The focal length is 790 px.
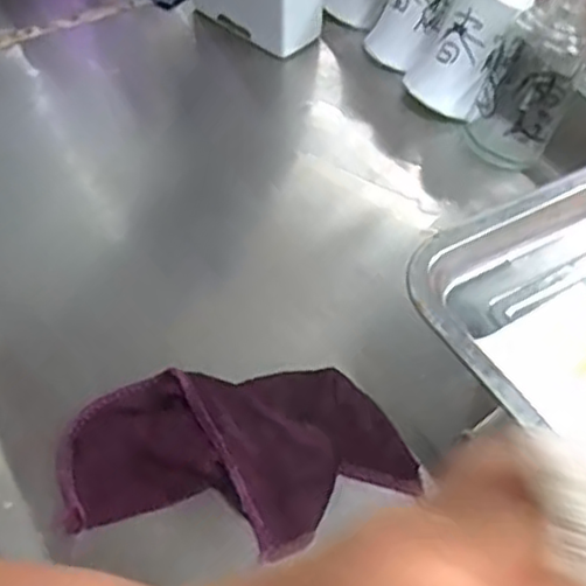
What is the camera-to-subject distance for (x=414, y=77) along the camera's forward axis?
23.57 inches

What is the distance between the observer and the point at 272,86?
67.6 cm

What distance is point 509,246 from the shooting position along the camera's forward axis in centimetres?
43.2

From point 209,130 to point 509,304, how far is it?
0.37 meters

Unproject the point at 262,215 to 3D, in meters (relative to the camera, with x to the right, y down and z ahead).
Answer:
(-0.029, -0.070, 0.748)

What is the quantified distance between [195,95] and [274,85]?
2.65 inches

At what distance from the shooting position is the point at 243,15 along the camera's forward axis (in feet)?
2.08

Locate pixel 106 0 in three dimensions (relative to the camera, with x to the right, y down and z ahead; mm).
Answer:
(-156, -242, 683)

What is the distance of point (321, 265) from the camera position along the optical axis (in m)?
0.77

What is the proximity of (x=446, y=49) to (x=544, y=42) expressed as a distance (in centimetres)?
7.6

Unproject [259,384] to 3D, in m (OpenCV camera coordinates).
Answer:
(-0.018, 0.050, 0.420)

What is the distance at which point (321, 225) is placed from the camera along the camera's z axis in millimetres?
751

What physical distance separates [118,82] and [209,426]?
15.16 inches

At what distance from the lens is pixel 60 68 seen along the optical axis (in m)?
0.67

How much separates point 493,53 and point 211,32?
0.22 m

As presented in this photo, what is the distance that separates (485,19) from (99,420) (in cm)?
37.7

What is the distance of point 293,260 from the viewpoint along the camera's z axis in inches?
30.30

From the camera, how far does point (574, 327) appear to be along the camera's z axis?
1.306 feet
